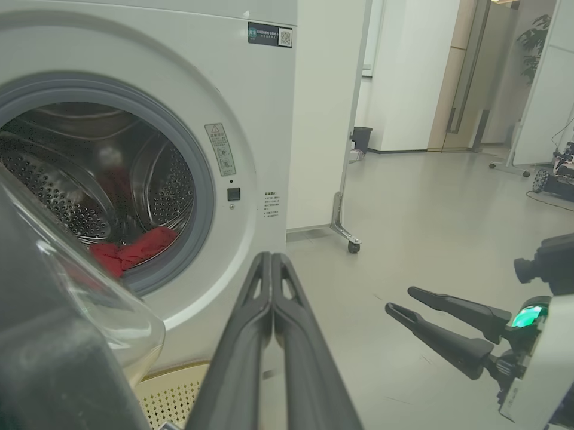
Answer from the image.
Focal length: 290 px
Operator: Which of these two is further from the camera: point x=81, y=23, point x=234, y=223? Answer in a sentence.
Robot: That would be point x=234, y=223.
Operator: Is it point x=45, y=41 or point x=217, y=255 that's closer to the camera? Tell me briefly.
Robot: Point x=45, y=41, I think.
Operator: Give me the depth of point x=188, y=258. Answer in a sentence.
Robot: The depth is 46.5 centimetres.
